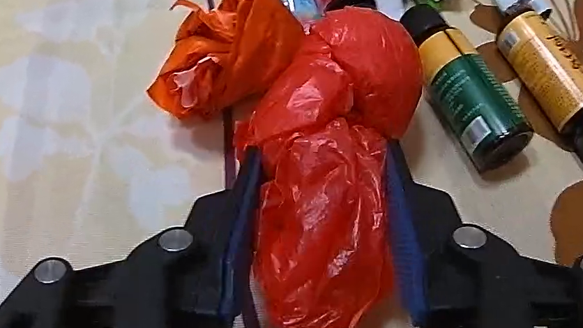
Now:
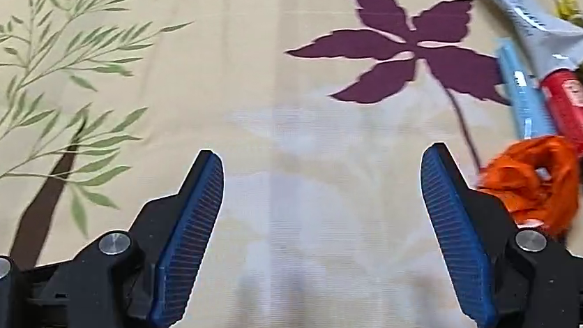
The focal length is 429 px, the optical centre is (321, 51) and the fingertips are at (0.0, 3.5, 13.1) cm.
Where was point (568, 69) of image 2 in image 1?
out of view
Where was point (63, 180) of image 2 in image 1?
out of view
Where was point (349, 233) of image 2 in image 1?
[83, 101]
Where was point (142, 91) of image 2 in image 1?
out of view
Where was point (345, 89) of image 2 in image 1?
out of view
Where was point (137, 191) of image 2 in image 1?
out of view
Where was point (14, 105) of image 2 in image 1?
out of view
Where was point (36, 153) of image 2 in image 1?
out of view
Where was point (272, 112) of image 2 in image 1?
[45, 9]
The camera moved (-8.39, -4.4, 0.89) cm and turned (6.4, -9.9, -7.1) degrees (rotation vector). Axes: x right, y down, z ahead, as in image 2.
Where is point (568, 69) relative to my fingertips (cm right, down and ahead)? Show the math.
Match in image 1: out of view, so can't triangulate
Depth by eye ≈ 19.4 cm
Right of the camera ≈ 12.7 cm
Down from the camera ≈ 0.9 cm
Offset = (right, down, depth) − fingertips = (12.7, 0.9, 19.4) − (0.0, 3.5, 13.1) = (12.7, -2.6, 6.3) cm
Between the fingers? no
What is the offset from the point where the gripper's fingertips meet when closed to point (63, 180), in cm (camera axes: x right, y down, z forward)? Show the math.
Match in image 1: out of view, so can't triangulate
Depth by eye ≈ 16.7 cm
Right of the camera ≈ -12.1 cm
Down from the camera ≈ 6.0 cm
Offset = (right, down, depth) − fingertips = (-12.1, 6.0, 16.7) − (0.0, 3.5, 13.1) = (-12.1, 2.5, 3.6) cm
Between the fingers? no
